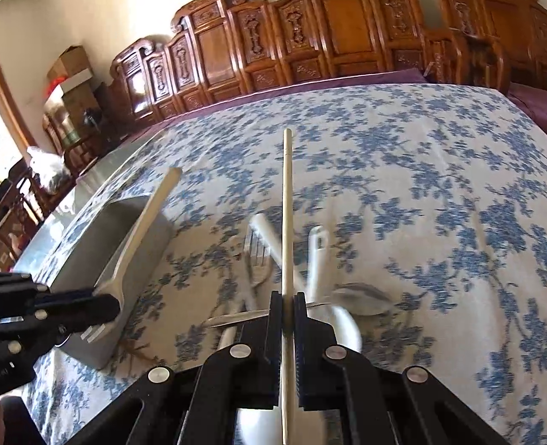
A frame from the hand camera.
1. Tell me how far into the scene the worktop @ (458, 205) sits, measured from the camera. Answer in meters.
0.204 m
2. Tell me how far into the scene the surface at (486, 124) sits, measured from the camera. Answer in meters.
0.289 m
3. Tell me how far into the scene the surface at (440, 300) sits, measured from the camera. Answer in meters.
0.151 m
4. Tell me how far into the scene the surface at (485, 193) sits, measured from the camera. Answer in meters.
0.202 m
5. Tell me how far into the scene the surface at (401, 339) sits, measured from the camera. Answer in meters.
0.143 m
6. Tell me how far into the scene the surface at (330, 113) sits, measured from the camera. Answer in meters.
0.441 m
